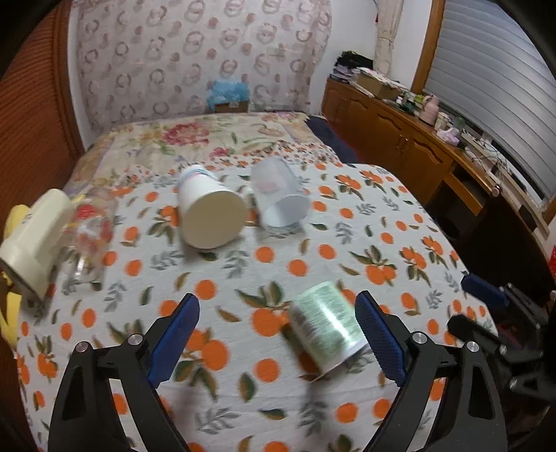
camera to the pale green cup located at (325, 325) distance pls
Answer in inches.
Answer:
It's about 5.5 inches away.
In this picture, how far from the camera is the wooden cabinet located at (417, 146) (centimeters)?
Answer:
108.0 centimeters or so.
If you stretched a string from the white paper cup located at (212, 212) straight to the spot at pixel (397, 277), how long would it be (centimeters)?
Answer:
Estimated: 22.4 centimeters.
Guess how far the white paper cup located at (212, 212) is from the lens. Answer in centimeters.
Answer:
It's about 19.3 centimeters away.
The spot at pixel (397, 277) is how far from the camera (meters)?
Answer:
Depth: 0.231 meters.
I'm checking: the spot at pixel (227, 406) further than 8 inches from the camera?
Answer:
No.
